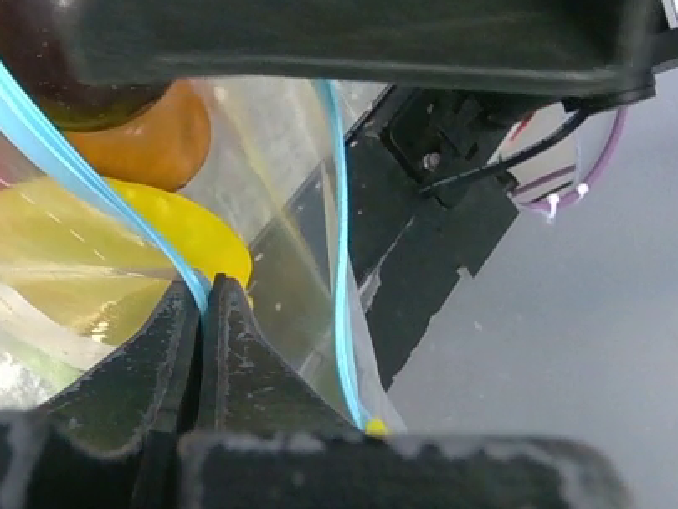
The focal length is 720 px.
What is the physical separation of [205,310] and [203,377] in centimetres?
2.4

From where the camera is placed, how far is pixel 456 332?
47.8cm

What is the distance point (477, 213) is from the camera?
49.8 cm

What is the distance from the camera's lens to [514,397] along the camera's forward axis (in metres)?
0.499

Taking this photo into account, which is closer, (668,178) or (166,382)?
(166,382)

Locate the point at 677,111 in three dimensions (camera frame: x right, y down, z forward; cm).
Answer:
(28.1, -12.1, 63.9)

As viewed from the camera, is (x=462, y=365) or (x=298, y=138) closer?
(x=298, y=138)

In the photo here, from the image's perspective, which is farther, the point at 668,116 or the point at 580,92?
the point at 668,116

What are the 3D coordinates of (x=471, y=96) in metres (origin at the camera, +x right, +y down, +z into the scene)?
(0.087, -0.107, 0.495)

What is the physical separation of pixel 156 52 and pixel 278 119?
1.080 feet

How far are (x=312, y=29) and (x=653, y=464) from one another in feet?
1.812

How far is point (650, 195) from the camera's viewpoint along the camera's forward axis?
1.986ft

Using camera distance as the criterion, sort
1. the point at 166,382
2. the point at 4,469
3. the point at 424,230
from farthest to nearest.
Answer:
the point at 424,230 → the point at 166,382 → the point at 4,469

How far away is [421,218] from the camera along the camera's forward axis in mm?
471

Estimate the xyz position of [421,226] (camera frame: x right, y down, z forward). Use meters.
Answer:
(0.050, -0.018, 0.470)

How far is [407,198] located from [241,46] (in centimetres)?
36.9

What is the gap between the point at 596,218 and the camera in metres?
0.566

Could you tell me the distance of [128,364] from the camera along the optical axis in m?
0.094

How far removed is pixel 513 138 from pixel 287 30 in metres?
0.439

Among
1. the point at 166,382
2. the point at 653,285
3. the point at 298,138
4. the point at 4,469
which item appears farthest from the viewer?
the point at 653,285

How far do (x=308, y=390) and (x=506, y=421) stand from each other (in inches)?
16.89

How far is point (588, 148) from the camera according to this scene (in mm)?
573

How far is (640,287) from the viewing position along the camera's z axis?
585mm
